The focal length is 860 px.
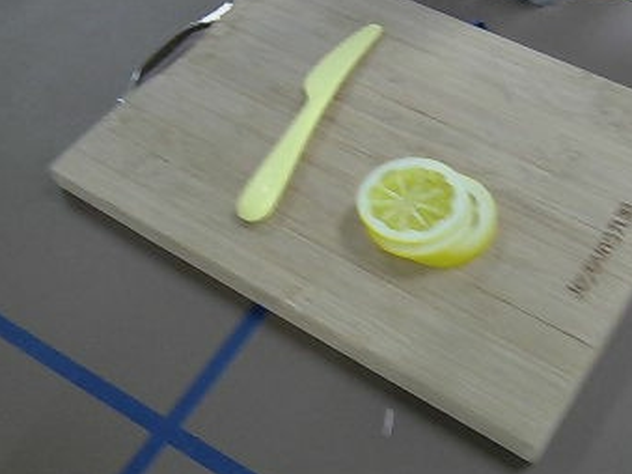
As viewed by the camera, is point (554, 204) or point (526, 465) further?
point (554, 204)

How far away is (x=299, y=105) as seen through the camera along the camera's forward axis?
54.4 centimetres

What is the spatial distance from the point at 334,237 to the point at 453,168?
0.270 ft

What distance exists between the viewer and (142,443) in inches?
17.18

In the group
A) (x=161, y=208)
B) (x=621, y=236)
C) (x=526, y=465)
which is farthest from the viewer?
(x=161, y=208)

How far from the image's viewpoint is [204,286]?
0.490m

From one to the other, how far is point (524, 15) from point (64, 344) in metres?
0.361

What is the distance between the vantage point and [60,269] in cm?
50.9

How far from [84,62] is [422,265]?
294 mm

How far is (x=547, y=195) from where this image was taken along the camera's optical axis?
47.6cm

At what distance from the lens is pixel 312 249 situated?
476 millimetres

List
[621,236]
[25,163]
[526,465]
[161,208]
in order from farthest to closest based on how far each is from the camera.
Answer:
[25,163] → [161,208] → [621,236] → [526,465]

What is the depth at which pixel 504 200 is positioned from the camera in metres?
0.478

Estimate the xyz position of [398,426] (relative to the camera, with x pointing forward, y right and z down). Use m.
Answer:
(0.422, 0.040, 0.094)

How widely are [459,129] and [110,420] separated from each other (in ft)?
0.837

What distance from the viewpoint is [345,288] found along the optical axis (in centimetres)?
45.8

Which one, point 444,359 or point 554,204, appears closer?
point 444,359

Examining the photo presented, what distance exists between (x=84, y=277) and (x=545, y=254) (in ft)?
0.845

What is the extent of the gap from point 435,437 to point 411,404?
0.022 m

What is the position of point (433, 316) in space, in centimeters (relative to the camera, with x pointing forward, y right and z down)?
(44.0, 6.1, 4.1)

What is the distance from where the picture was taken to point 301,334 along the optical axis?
1.515 ft

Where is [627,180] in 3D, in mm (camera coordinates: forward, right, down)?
(475, 176, -33)

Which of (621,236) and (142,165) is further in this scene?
(142,165)
